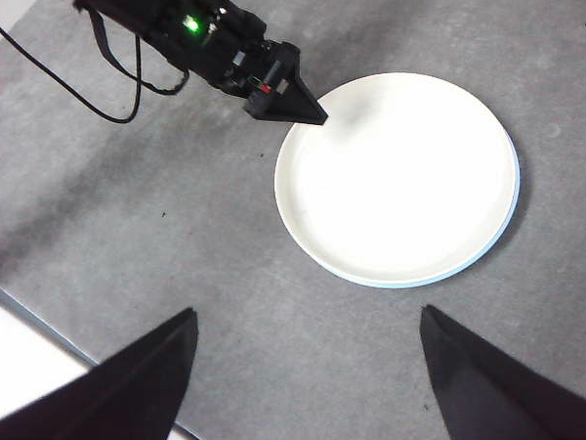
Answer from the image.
The range offset of the spot at pixel <406, 23> beyond the spot at pixel <564, 135> is 10.5 cm.
The distance from the camera to the white plate at pixel <398, 179> is 39.8 cm.
Checking the spot at pixel <197, 376> against the spot at pixel <189, 137>, the one with less depth is the spot at pixel <197, 376>.
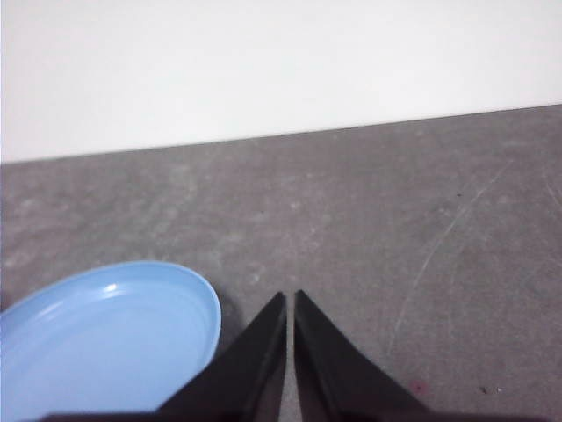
The range offset of the spot at pixel <48, 16> beyond the blue plate at pixel <104, 338> is 33.8 cm.
The distance from the camera to the spot at pixel <51, 147> is 76.4 cm.
Checking the spot at pixel <500, 260> against the spot at pixel <58, 198>, the one with less depth is the spot at pixel <500, 260>.
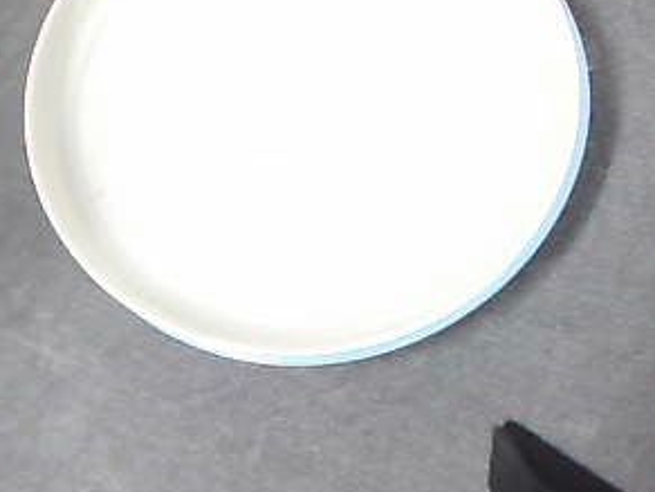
The distance from the camera to the spot at pixel <178, 198> is 38.7 cm.
